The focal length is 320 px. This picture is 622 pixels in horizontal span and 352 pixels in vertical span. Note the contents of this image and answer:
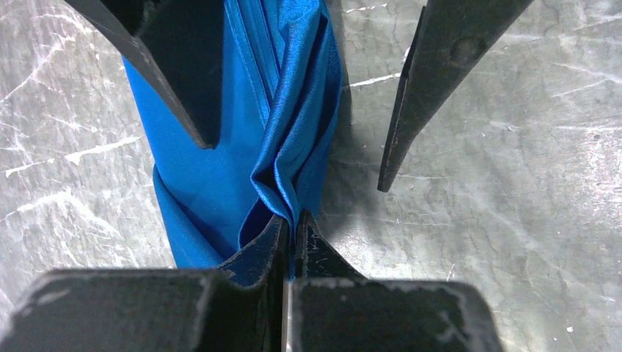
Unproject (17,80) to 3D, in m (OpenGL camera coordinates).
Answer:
(-0.277, 0.092, -0.296)

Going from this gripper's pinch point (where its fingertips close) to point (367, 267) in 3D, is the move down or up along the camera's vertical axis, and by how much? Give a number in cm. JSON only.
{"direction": "down", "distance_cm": 3.1}

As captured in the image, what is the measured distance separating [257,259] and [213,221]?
118 millimetres

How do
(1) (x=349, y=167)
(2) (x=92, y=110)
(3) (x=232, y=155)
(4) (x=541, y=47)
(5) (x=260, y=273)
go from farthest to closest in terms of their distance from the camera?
(2) (x=92, y=110) > (3) (x=232, y=155) > (1) (x=349, y=167) > (4) (x=541, y=47) > (5) (x=260, y=273)

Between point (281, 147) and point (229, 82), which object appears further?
point (229, 82)

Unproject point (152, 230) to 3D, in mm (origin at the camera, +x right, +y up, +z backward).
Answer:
(-121, -41, -243)

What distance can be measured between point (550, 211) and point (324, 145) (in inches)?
4.09

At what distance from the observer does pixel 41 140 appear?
29.2 cm

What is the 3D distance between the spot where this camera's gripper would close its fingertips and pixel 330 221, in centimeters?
3.5

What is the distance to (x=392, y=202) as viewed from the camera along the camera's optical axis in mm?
162

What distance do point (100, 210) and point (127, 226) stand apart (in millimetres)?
36

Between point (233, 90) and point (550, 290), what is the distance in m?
0.187

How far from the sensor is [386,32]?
153 mm

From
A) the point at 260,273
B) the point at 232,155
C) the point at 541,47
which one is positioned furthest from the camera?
the point at 232,155

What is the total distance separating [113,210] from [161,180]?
0.276 feet

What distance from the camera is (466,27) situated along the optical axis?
7.1 cm

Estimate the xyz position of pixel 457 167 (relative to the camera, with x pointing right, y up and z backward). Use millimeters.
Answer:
(69, 5, -147)

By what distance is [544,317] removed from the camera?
0.140 metres

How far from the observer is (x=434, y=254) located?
0.515ft

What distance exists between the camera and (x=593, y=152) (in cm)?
12.6

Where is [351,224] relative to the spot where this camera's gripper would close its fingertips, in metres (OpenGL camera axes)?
(0.029, -0.008, -0.024)

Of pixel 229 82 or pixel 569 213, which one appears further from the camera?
pixel 229 82

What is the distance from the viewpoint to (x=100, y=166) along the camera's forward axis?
261 millimetres

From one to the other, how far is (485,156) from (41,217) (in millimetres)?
387

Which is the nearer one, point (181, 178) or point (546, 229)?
point (546, 229)

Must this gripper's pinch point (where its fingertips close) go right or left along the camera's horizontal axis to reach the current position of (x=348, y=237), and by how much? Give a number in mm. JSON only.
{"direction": "right", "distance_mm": 27}

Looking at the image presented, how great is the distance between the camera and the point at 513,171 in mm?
138
